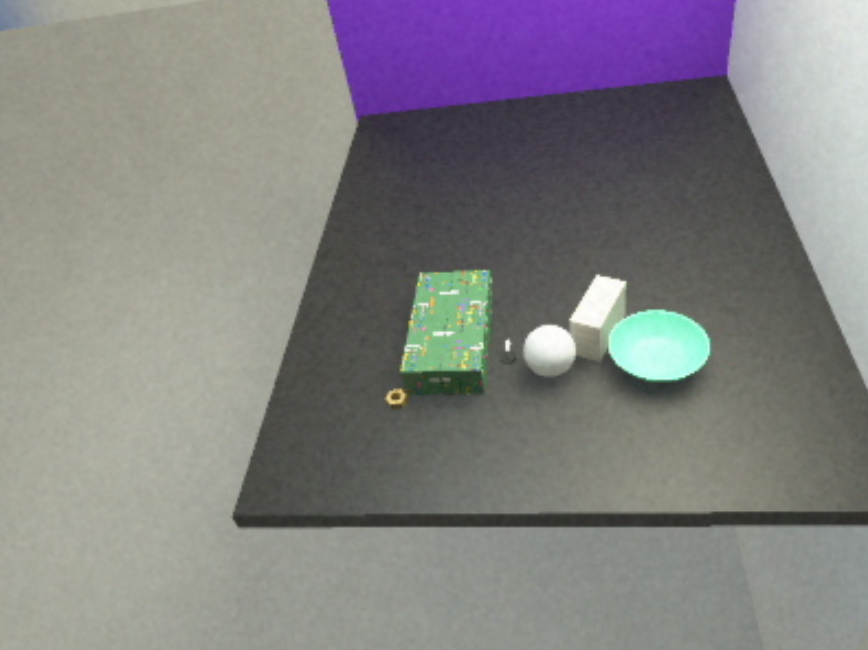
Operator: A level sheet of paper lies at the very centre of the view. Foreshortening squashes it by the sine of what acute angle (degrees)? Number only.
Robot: 43
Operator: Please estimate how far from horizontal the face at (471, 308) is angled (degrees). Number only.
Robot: 0
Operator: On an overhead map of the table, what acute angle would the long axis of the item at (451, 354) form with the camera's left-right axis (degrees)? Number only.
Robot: 84
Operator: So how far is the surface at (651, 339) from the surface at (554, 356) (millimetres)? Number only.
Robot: 163
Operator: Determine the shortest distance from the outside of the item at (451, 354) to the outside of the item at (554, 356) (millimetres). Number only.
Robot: 57
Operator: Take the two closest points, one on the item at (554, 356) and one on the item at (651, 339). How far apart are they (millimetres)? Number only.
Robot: 45
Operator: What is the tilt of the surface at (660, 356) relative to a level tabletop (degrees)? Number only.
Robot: 0
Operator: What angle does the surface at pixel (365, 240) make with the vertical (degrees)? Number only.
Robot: 90
